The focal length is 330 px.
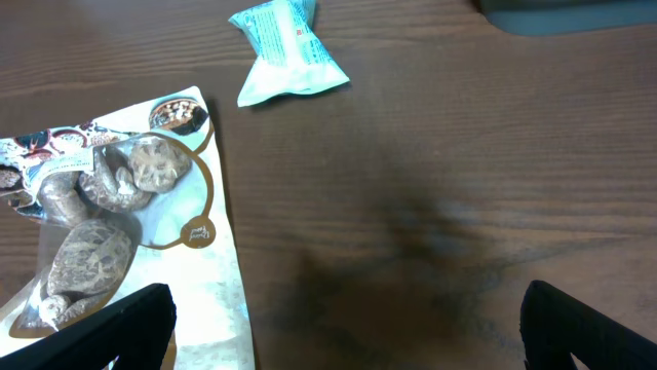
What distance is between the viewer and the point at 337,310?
0.639 ft

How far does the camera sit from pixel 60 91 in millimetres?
340

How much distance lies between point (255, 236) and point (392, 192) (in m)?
0.10

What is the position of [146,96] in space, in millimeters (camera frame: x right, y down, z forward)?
(-175, -85, 313)

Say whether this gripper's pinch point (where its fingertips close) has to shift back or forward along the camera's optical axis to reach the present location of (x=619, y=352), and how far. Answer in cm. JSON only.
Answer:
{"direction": "back", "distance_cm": 4.1}

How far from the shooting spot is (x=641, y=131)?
0.21 meters

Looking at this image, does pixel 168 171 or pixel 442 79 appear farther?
pixel 442 79

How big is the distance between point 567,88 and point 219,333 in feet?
0.94

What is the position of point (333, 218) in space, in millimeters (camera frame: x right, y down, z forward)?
(1, 22, 223)

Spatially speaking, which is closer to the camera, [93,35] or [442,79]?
[442,79]

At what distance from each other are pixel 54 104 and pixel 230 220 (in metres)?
0.25

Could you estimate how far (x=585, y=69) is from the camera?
244mm

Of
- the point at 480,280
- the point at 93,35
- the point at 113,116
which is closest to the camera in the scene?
the point at 480,280

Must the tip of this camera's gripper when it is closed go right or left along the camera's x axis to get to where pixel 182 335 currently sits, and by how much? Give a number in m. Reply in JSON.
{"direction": "left", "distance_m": 0.041}

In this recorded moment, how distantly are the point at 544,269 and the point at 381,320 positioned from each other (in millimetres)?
96

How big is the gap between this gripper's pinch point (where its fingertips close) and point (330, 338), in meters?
0.11

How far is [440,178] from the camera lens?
0.22 meters

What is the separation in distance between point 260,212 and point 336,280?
0.07m

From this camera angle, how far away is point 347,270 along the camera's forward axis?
20.5 cm

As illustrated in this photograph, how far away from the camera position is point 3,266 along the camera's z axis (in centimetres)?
24.8

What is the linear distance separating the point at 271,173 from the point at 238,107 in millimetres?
77

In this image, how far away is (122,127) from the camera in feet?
0.83

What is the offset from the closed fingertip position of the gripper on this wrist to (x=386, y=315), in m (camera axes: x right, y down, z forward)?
(0.032, 0.040, 0.094)

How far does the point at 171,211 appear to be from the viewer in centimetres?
23.5

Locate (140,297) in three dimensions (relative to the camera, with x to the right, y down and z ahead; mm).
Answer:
(-47, 27, 81)

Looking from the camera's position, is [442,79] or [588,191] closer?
[588,191]

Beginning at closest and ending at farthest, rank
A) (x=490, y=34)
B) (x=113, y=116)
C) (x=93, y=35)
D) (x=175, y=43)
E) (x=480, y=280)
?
(x=480, y=280) → (x=113, y=116) → (x=490, y=34) → (x=175, y=43) → (x=93, y=35)
